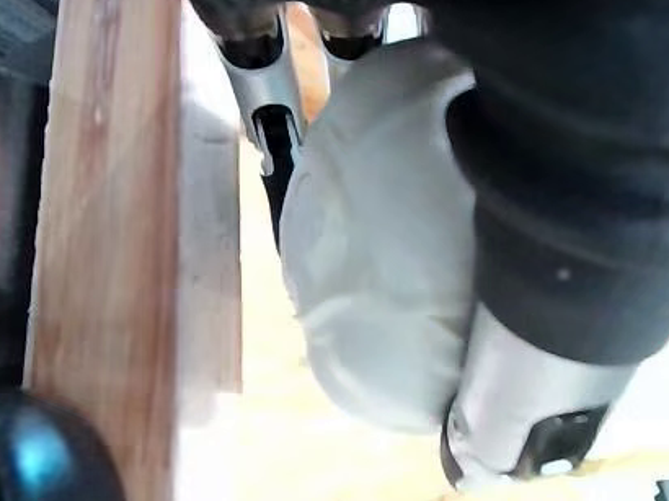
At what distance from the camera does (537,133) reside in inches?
2.08

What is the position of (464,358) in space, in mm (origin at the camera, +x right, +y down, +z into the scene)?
(24, 20, 88)

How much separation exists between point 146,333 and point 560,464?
10.0cm

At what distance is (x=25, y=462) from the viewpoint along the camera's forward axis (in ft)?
0.411

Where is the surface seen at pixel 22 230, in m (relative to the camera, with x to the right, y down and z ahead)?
(-0.102, -0.006, 0.186)

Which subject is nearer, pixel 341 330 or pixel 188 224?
pixel 341 330

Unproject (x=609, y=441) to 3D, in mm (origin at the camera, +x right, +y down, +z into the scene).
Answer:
(64, 44, 105)

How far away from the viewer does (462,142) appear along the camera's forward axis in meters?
0.063

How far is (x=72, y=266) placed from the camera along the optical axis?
6.31 inches

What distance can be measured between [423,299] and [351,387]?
2.9 cm

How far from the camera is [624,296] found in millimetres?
58

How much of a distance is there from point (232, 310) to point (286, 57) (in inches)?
2.61

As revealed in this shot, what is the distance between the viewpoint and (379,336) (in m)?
0.095

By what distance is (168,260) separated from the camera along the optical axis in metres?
0.131

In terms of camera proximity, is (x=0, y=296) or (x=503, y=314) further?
(x=0, y=296)

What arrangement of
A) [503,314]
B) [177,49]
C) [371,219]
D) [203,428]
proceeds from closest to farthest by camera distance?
[503,314] < [371,219] < [203,428] < [177,49]

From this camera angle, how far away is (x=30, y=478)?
0.123 m

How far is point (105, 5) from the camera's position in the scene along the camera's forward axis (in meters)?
0.185

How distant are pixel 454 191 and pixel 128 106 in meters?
0.116

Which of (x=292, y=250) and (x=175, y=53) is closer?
(x=292, y=250)

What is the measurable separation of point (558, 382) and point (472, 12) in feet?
0.176

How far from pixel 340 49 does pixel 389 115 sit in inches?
1.77

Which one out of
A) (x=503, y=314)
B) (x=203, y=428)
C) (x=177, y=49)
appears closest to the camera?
(x=503, y=314)
